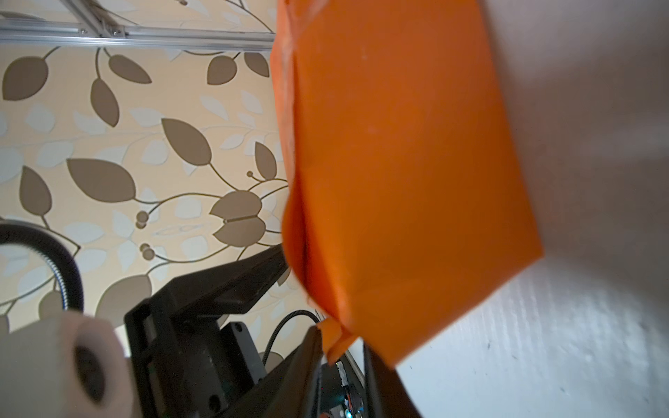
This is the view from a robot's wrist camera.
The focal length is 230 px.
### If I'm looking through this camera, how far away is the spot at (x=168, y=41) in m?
Depth: 0.620 m.

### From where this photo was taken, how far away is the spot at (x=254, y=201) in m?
Close to 0.691 m.

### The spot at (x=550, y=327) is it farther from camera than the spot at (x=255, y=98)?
No.

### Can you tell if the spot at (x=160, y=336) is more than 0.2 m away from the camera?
No.

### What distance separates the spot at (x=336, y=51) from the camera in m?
It's 0.070 m away.

